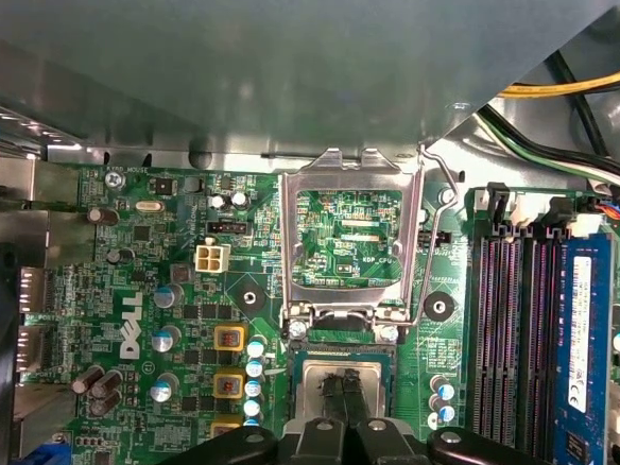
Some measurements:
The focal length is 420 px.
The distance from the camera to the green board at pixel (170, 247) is 168 mm.
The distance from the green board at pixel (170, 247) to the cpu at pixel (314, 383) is 78 mm.
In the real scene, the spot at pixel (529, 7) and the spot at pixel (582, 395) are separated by 138 mm, point to point.
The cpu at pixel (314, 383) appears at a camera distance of 161 mm.
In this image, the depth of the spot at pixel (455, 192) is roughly 147 mm.
